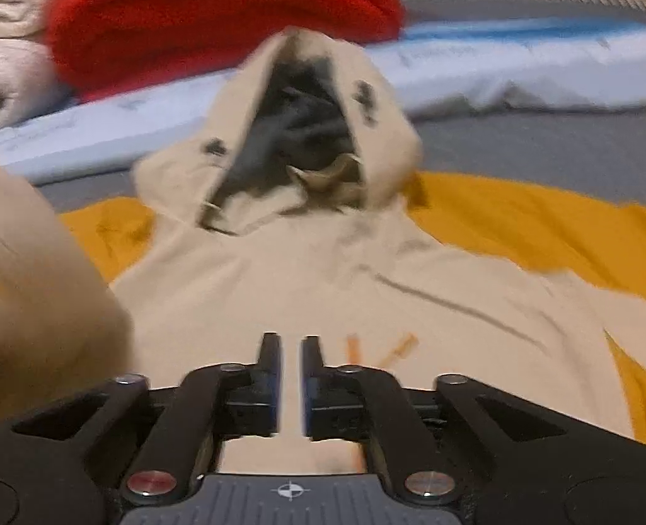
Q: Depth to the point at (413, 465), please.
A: Depth: 2.5 inches.
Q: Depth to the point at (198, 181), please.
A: Depth: 16.0 inches.
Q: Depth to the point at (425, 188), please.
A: Depth: 16.9 inches.
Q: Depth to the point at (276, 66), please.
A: Depth: 20.0 inches.
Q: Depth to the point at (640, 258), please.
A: Depth: 12.7 inches.
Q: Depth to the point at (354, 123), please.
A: Depth: 15.1 inches.
